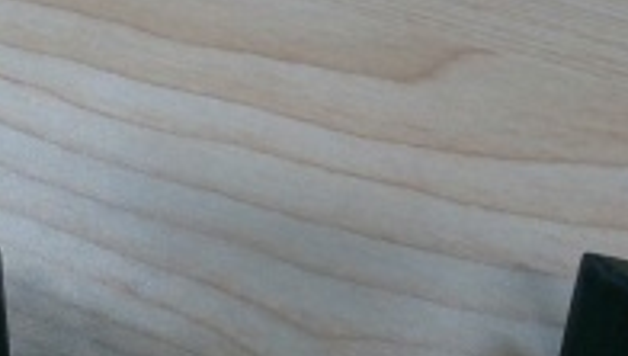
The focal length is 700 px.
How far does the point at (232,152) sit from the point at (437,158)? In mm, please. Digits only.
36
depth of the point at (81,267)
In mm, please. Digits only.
106
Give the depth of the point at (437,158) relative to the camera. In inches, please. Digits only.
5
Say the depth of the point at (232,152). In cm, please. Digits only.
12
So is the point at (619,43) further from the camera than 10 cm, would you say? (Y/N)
Y
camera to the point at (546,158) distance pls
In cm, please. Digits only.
13
